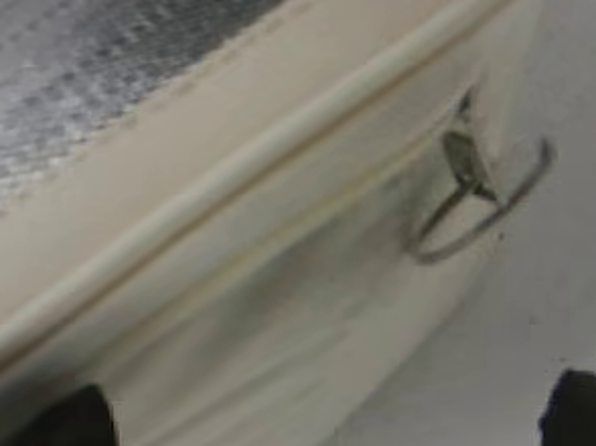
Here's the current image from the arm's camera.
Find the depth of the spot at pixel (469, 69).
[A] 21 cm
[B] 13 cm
[B]
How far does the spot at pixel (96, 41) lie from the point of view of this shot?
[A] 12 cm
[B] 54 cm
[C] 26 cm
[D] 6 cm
[A]
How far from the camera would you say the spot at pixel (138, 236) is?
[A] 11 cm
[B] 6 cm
[A]
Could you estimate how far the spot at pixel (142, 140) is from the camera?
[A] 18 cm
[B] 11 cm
[B]
